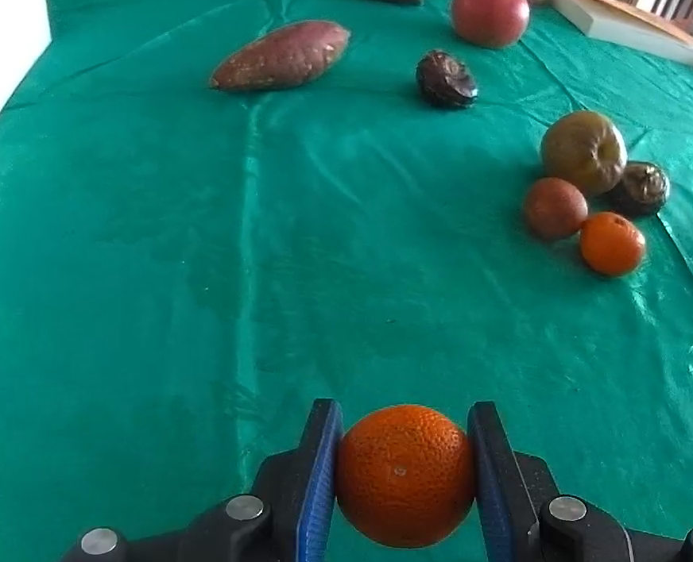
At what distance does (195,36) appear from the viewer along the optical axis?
34.0cm

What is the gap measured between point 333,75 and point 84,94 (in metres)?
0.172

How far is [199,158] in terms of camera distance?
0.246 m

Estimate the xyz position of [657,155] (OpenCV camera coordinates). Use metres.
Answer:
(0.235, -0.099, 0.312)

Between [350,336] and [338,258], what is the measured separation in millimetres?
40

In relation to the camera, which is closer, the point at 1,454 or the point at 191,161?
the point at 1,454

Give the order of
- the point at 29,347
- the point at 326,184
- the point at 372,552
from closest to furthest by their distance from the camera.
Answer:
1. the point at 372,552
2. the point at 29,347
3. the point at 326,184

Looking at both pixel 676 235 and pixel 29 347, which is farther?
pixel 676 235

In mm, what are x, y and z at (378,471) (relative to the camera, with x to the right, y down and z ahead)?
(6, 39, 96)

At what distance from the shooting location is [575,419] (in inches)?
6.78

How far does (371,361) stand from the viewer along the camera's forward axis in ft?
0.598

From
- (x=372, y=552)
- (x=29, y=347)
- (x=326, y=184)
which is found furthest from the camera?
(x=326, y=184)

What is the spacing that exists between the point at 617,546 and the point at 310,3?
18.21 inches

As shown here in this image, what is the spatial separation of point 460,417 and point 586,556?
113mm

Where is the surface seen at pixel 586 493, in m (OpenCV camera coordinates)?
(0.086, 0.079, 0.153)

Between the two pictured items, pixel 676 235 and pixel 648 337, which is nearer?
pixel 648 337

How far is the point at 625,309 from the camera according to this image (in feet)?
0.691

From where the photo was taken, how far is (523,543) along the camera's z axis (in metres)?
0.066

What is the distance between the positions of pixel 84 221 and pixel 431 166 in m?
0.183

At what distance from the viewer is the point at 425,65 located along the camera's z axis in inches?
11.48

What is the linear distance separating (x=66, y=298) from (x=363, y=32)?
30.8cm

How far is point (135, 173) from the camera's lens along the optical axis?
0.771 ft

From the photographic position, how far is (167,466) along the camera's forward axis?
0.489ft
